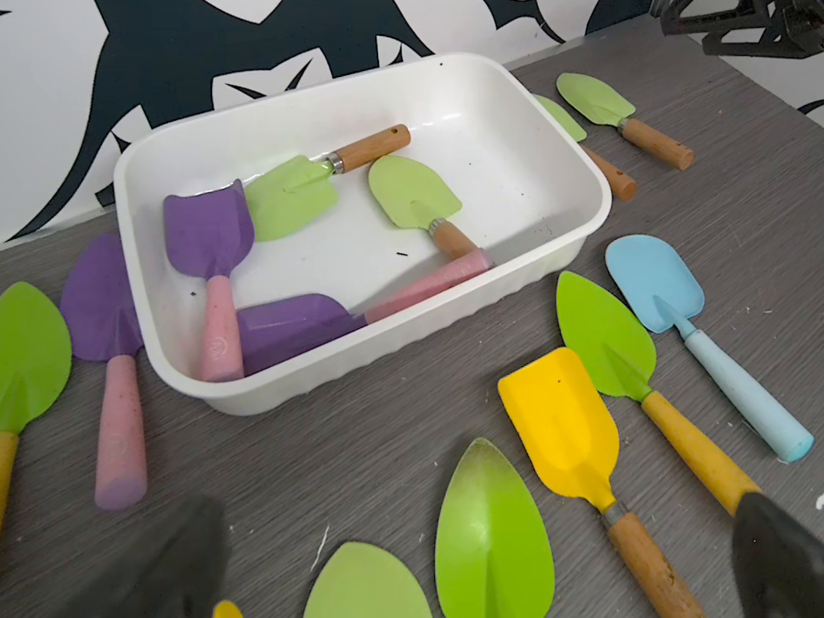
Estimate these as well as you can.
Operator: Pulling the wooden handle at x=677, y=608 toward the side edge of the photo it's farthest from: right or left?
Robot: Left.
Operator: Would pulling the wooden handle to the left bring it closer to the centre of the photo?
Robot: Yes.
